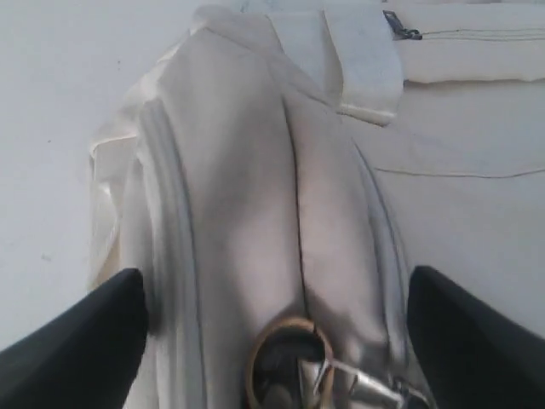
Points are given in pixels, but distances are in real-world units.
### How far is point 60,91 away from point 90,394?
10.6 inches

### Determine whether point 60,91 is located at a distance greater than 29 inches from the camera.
no

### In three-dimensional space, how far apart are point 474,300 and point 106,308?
3.2 inches

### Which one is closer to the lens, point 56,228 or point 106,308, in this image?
point 106,308

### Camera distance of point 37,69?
12.1 inches

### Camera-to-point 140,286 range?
4.4 inches

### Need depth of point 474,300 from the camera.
3.7 inches

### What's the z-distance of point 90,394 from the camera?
3.4 inches

